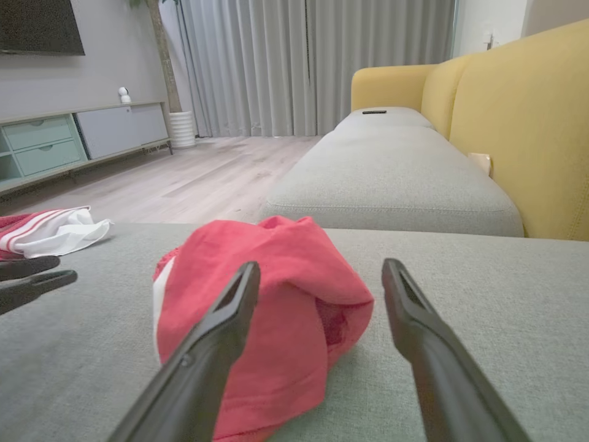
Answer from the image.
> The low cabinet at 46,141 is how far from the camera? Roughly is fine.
2.0 m
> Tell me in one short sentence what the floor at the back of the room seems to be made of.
It seems to be made of pale wood or a wood-look laminate.
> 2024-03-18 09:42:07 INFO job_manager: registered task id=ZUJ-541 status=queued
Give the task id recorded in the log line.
The task id is ZUJ-541.
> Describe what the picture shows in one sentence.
A dark two-fingered gripper is poised over a crumpled red cloth on a grey cushioned surface, in a living room with a yellow and grey sofa, a low cabinet and grey curtains.
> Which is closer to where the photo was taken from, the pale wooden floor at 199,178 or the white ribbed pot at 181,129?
the pale wooden floor
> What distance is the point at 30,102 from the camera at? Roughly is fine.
2.3 m
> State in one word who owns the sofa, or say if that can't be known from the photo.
Unknown
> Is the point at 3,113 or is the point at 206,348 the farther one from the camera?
the point at 3,113
